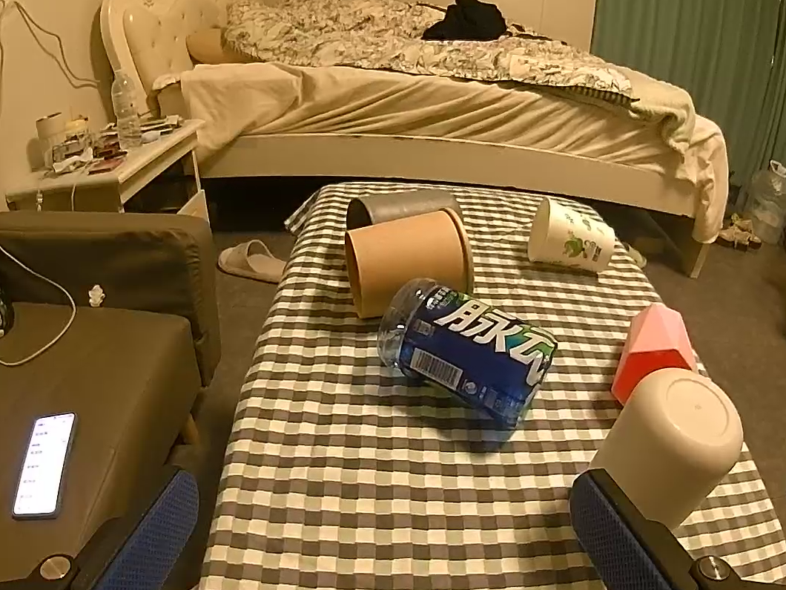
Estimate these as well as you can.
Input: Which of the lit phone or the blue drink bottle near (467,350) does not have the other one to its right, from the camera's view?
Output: the blue drink bottle
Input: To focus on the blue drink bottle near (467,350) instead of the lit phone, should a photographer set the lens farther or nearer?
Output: nearer
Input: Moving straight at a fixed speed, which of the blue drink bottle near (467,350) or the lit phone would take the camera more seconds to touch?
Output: the lit phone
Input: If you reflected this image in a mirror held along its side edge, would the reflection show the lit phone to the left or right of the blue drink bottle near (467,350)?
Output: right
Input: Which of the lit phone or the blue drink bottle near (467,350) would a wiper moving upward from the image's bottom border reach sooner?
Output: the lit phone
